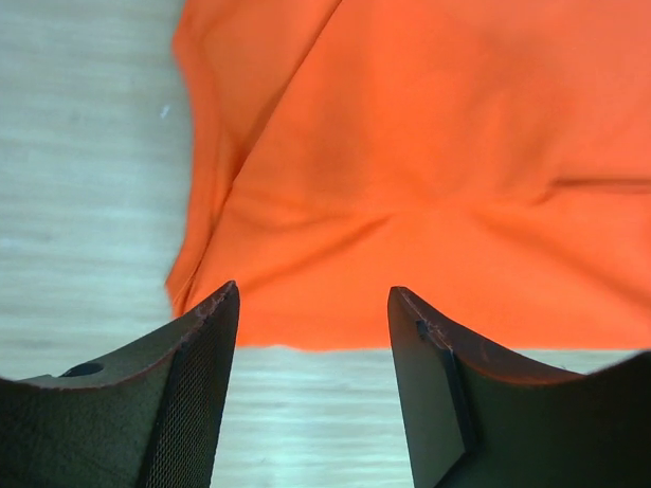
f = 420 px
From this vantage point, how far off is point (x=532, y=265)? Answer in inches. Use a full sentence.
The distance from the camera to point (x=532, y=265) is 10.8 in.
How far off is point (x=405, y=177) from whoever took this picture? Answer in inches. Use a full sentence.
The range from the camera to point (x=405, y=177) is 9.7 in.
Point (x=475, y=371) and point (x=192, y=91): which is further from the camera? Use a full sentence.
Between point (x=475, y=371) and point (x=192, y=91), the more distant from the lens is point (x=192, y=91).
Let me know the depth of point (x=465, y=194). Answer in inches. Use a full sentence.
Measured from the camera, point (x=465, y=194) is 10.0 in away.
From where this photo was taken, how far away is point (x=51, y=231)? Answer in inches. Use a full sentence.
The distance from the camera to point (x=51, y=231) is 9.2 in.
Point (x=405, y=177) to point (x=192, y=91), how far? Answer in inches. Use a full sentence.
The vector from point (x=405, y=177) to point (x=192, y=91) has a length of 5.1 in.
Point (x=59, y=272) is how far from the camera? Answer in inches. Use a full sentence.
The range from the camera to point (x=59, y=272) is 9.5 in.
